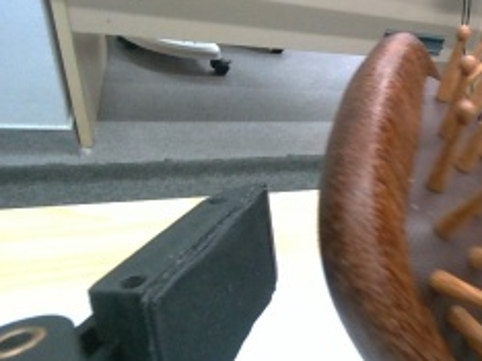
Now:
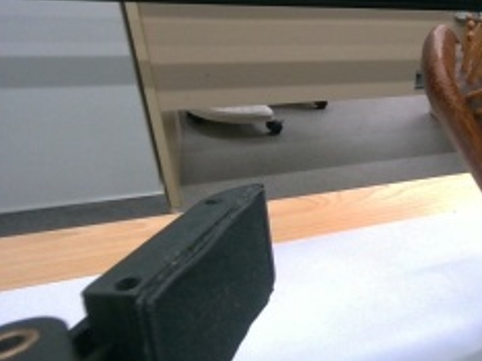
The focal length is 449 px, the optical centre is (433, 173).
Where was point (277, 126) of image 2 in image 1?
[223, 67]
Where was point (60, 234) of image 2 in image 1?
out of view
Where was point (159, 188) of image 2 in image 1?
[66, 122]
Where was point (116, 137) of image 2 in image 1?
[9, 54]
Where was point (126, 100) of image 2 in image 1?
[24, 10]
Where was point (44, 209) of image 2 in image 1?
out of view
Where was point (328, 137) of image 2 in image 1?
[280, 87]
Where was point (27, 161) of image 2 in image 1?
out of view
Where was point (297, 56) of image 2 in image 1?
out of view
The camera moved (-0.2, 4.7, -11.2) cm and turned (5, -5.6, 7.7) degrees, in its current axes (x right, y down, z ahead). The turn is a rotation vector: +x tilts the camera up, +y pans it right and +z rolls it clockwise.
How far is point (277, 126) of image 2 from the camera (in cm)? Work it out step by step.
Same point in image 1: (223, 67)
Lens distortion: small
With the camera's turn undone = (223, 67) rotated by (-5, 5.6, -7.7) degrees = (268, 135)
Disparity in x = 268 - 277 = -9 px, too small to triangulate
Depth by eye ≈ 189.9 cm
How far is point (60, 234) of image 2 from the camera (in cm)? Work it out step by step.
Same point in image 1: out of view, so can't triangulate
Depth by eye ≈ 38.1 cm
